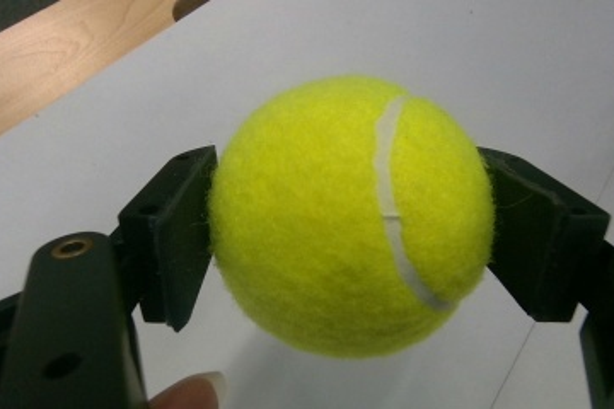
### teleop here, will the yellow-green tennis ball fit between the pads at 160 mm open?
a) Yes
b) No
a)

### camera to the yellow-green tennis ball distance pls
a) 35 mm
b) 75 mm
b)

